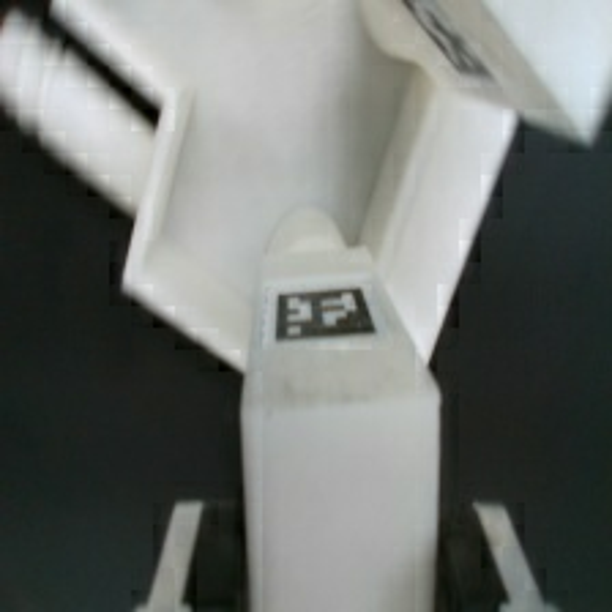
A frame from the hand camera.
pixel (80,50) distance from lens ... 141 mm
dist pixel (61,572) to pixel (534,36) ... 194 mm
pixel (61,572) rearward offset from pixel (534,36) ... 112 mm
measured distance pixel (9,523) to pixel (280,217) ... 128 mm
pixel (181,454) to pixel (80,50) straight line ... 89 mm
